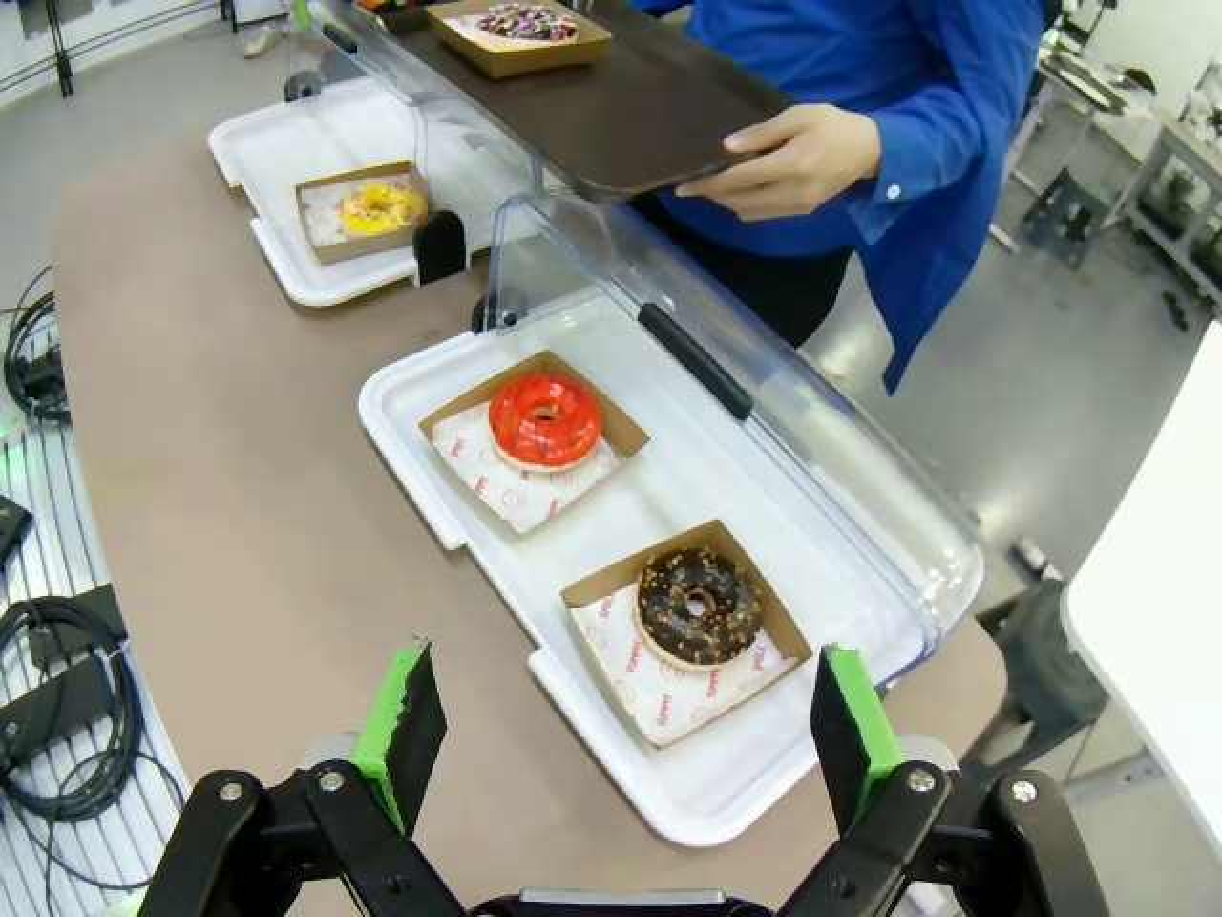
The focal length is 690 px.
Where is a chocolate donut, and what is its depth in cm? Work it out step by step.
Position in the image: (707, 639)
Edges: (636, 608), (758, 608)
Apparent size = 758 − 636 = 122 px
Real size ≈ 9.0 cm
Distance = focal length × real size / apparent size = 690 × 9.0 / 122 = 50.9 cm
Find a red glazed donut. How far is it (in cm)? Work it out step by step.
Position in the image: (545, 419)
Edges: (489, 422), (600, 422)
Apparent size = 600 − 489 = 111 px
Real size ≈ 8.9 cm
Distance = focal length × real size / apparent size = 690 × 8.9 / 111 = 55.3 cm
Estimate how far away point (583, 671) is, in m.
0.467
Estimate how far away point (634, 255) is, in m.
0.458
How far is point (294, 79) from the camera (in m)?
0.787
